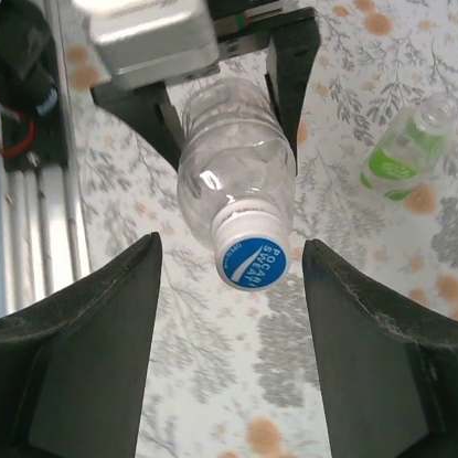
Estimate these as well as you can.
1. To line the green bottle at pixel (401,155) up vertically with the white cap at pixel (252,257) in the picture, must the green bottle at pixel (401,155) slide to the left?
yes
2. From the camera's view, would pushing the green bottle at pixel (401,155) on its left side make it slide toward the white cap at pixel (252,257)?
no
